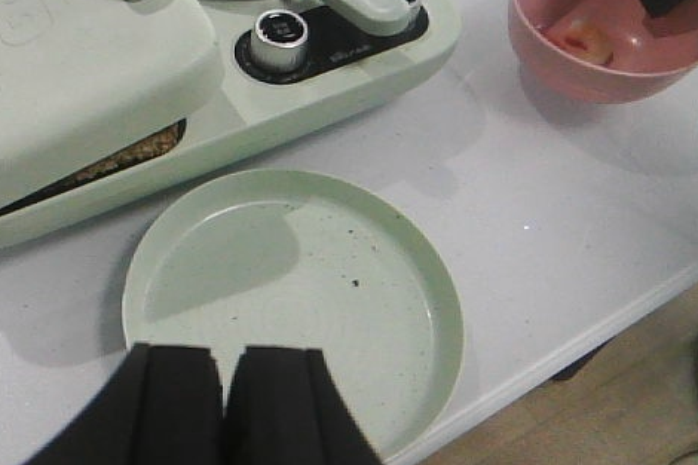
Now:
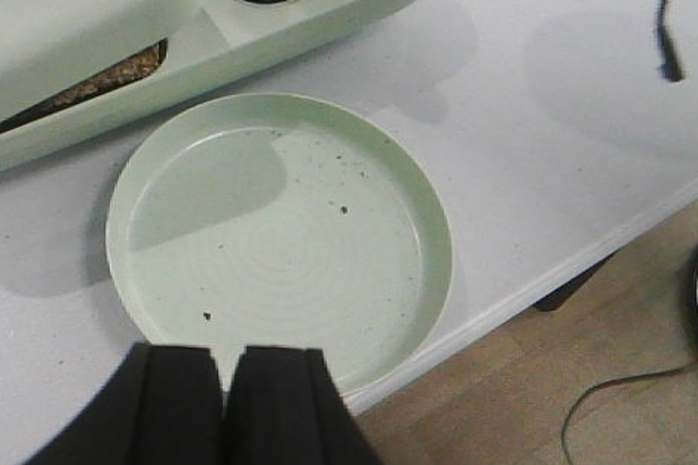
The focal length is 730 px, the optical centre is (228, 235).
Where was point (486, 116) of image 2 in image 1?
[495, 192]
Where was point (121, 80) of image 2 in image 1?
[140, 157]
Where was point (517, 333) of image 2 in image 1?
[530, 403]
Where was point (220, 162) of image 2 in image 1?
[235, 235]
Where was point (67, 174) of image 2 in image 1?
[85, 245]
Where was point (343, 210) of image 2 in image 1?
[355, 283]
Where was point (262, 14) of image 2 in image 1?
[276, 94]
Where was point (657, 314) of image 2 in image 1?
[672, 385]
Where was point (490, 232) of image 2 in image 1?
[501, 307]
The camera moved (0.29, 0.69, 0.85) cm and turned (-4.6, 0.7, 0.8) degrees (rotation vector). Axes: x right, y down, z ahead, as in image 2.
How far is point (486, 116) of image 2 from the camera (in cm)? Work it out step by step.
Match in image 1: (495, 192)
Lens distortion: small
Without the rotation = (495, 192) rotated by (4.6, -0.7, -0.8) degrees = (486, 129)
Parallax in y = 129 - 116 = 13 px
Pixels from centre = 129 - 235 = -106 px
Depth = (focal length × move down - pixels from centre × move ahead) / parallax = (730 × 0.69 - (-106) × 0.85) / 13 = (503.7 - (-90.1)) / 13 = 593.8 / 13 = 45.7 cm
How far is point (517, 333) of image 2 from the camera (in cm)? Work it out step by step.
Match in image 1: (530, 403)
Lens distortion: small
Without the rotation = (530, 403) rotated by (4.6, -0.7, -0.8) degrees = (517, 338)
Parallax in y = 338 - 333 = 5 px, too small to triangulate
Estimated depth ≈ 118.7 cm
